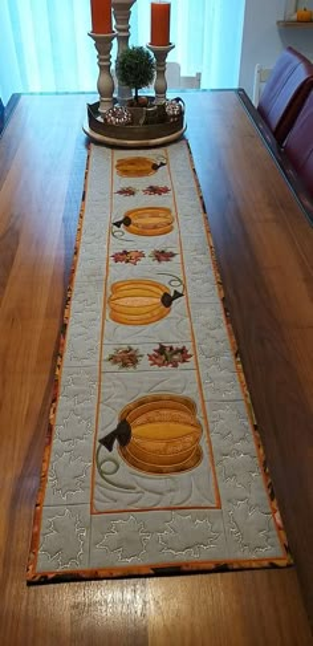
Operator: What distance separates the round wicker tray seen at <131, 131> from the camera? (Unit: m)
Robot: Close to 2.90 metres.
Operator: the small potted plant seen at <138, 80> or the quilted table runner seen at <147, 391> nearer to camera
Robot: The quilted table runner, by the look of it.
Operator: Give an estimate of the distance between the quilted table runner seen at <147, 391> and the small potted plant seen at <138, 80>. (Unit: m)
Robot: approx 1.36 metres
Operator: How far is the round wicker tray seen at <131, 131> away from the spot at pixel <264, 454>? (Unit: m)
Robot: 1.48 metres or so.
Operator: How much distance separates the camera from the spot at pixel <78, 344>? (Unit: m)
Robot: I'd estimate 2.08 metres.
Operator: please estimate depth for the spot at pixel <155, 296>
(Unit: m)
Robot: 2.22 metres.
